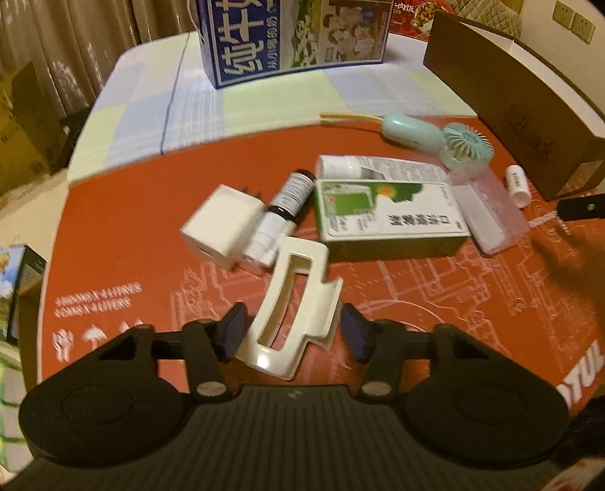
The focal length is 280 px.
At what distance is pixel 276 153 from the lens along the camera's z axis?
266 millimetres

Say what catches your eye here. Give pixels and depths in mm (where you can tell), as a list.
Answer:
- white tube (378, 168): 232 mm
- white plug adapter (221, 223): 191 mm
- clear plastic case (488, 206)
- white cap (265, 235): 194 mm
- red cardboard sheet (114, 234): 214 mm

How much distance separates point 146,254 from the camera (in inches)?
8.06

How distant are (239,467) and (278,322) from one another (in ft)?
0.427

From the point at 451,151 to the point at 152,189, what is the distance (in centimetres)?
29.9

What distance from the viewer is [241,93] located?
32.4 centimetres

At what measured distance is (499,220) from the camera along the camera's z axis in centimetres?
22.1

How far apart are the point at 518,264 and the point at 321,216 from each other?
7.70 inches

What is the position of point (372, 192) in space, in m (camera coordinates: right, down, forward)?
(0.057, -0.035, 0.200)

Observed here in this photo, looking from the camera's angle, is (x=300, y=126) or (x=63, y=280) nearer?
(x=63, y=280)

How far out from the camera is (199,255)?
0.674ft

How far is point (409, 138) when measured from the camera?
264mm

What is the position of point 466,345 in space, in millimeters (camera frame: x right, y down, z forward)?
(56, 35, 75)

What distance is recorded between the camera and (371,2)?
283 mm

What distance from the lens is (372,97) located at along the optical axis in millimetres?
327

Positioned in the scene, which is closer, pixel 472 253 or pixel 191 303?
pixel 191 303

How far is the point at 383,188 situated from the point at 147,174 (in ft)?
0.731

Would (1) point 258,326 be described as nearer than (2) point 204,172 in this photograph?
Yes
